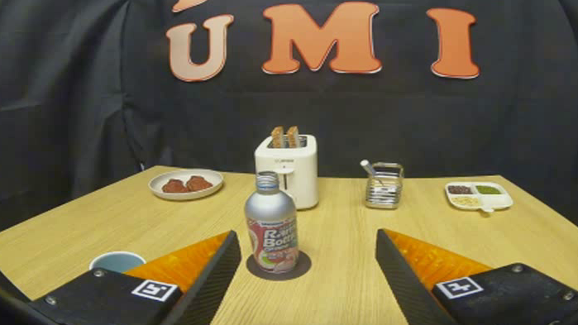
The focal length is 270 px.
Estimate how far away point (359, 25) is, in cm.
76.2
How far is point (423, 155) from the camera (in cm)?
80.3
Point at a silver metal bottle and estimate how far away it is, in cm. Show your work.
Position in the image: (271, 233)
Edge pixels: (247, 224), (296, 221)
Size in pixels = √((296 - 247)² + (224 - 221)²) = 49 px
Real size ≈ 6.5 cm
Distance from the camera = focal length · real size / size in pixels = 270 · 6.5 / 49 = 35.8 cm
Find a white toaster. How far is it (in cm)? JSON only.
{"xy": [289, 170], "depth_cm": 58.5}
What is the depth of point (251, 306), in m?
0.278
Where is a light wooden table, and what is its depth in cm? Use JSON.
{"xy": [335, 322], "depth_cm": 24.7}
